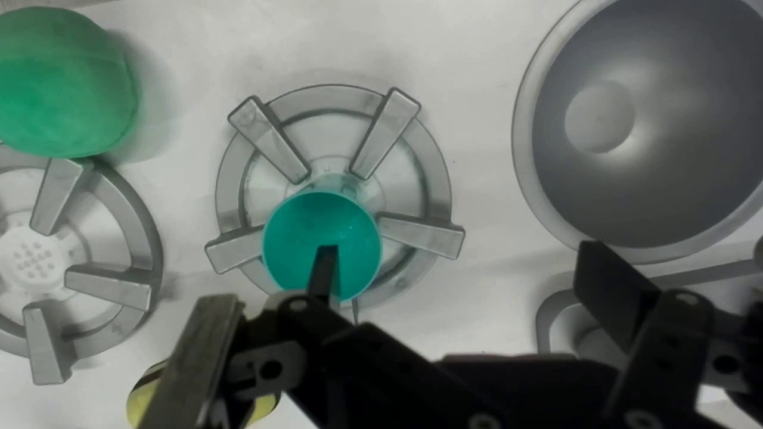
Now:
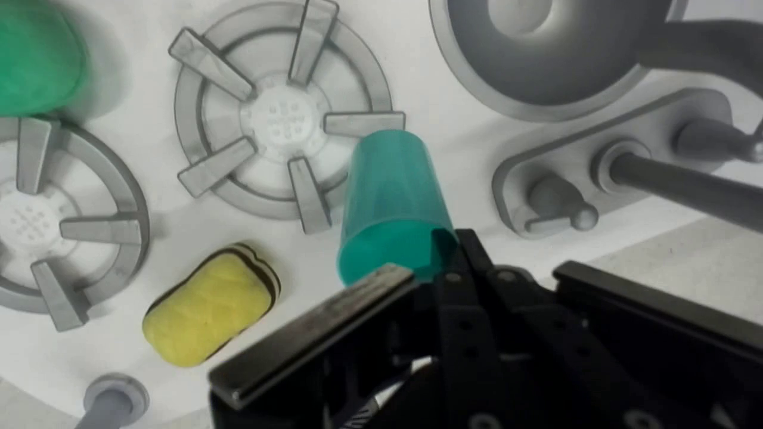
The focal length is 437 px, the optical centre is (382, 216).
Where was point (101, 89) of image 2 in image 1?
[145, 136]
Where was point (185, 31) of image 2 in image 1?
[250, 100]
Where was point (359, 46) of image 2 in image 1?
[431, 150]
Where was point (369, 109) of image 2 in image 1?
[425, 214]
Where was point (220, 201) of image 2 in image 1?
[243, 276]
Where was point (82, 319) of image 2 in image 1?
[64, 375]
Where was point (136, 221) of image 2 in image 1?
[148, 286]
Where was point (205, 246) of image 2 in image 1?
hidden
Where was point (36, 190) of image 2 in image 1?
[49, 232]
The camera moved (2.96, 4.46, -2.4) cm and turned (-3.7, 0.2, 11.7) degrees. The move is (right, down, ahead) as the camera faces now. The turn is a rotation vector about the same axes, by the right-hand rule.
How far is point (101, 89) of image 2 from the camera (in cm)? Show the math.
In image 1: (145, 136)
Lens distortion: small
Corrected for the turn = (145, 136) rotated by (3.7, -0.2, -11.7) degrees = (126, 157)
Parallax in y = 157 − 89 = 68 px
Pixels from centre = 157 − 216 = -59 px
Depth = (focal length × move down − pixels from centre × move ahead) / parallax = (437 × 4.46 − (-59) × (-2.4)) / 68 = (1949.02 − 141.6) / 68 = 1807.42 / 68 = 26.6 cm
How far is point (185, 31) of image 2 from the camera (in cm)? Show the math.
In image 1: (250, 100)
Lens distortion: small
Corrected for the turn = (250, 100) rotated by (3.7, -0.2, -11.7) degrees = (222, 99)
Parallax in y = 99 − 31 = 68 px
Pixels from centre = 99 − 216 = -117 px
Depth = (focal length × move down − pixels from centre × move ahead) / parallax = (437 × 4.46 − (-117) × (-2.4)) / 68 = (1949.02 − 280.8) / 68 = 1668.22 / 68 = 24.5 cm
